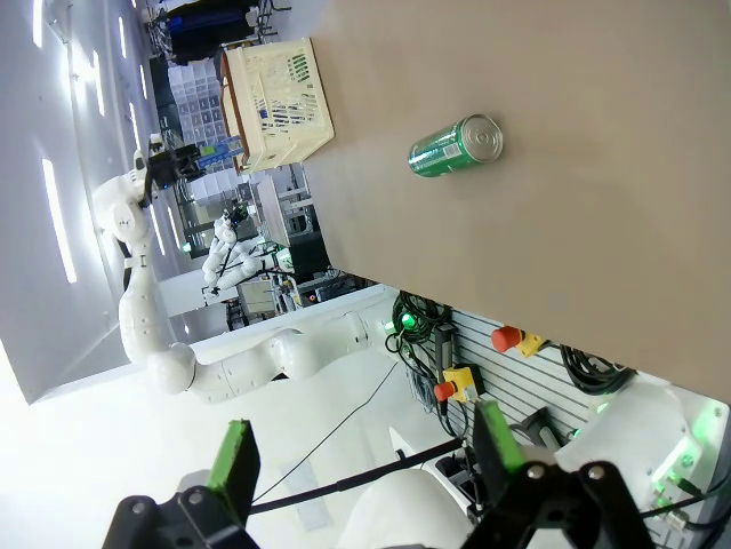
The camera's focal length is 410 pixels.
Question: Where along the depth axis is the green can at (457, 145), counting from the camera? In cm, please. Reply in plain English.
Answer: The camera sees the green can at (457, 145) at a depth of 40.1 cm.

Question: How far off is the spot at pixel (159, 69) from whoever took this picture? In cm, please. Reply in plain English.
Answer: Relative to the camera, the spot at pixel (159, 69) sits at a depth of 554.7 cm.

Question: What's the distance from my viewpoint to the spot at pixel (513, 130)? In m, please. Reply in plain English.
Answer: The depth of the spot at pixel (513, 130) is 0.384 m.

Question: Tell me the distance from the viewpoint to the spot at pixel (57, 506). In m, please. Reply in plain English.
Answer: Relative to the camera, the spot at pixel (57, 506) sits at a depth of 1.616 m.

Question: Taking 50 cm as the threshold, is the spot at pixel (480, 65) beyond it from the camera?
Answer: Nope

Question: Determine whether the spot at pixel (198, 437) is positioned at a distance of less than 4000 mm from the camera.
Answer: Yep

